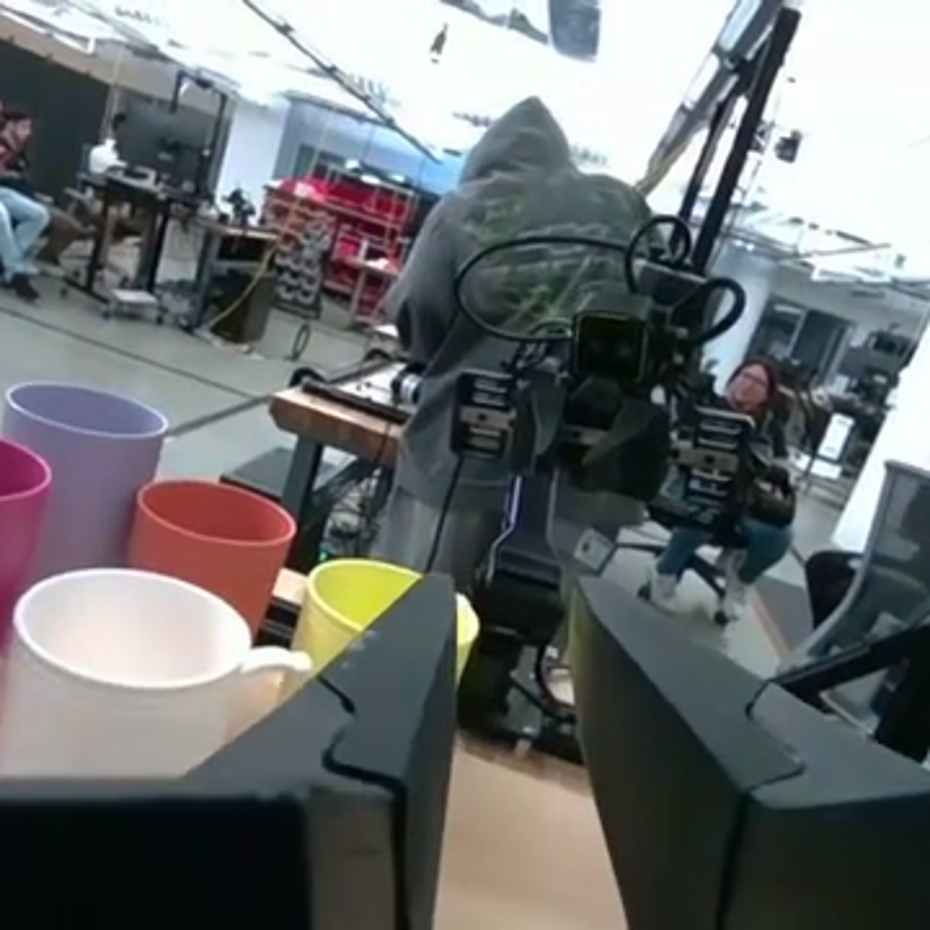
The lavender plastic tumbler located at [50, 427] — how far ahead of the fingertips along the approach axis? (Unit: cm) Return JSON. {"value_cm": 27.1}
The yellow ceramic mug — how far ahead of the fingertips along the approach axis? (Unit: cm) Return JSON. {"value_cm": 29.9}
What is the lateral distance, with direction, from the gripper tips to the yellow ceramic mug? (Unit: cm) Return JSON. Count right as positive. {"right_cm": -6.1}
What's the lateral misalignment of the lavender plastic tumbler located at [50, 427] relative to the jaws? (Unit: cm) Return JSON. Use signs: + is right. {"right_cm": -19.5}
